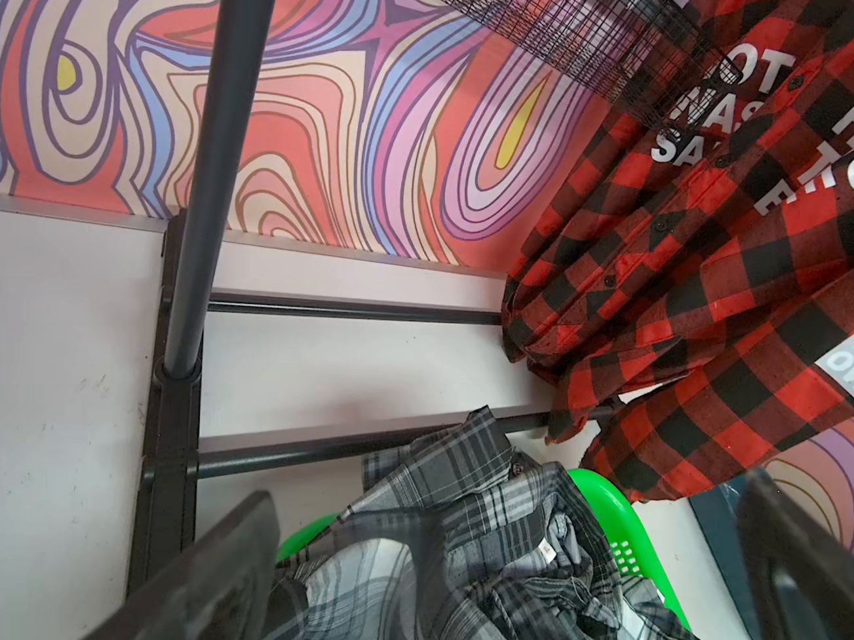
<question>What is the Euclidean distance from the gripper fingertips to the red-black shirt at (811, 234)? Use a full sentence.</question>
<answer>The gap from the gripper tips to the red-black shirt at (811, 234) is around 39.6 cm.</answer>
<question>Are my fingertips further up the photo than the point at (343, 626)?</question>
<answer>Yes.</answer>
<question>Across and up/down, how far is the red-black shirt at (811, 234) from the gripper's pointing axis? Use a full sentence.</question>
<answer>The in-plane displacement from the gripper axis to the red-black shirt at (811, 234) amounts to 27.2 cm right and 5.6 cm down.</answer>
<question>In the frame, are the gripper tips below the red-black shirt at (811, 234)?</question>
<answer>Yes.</answer>
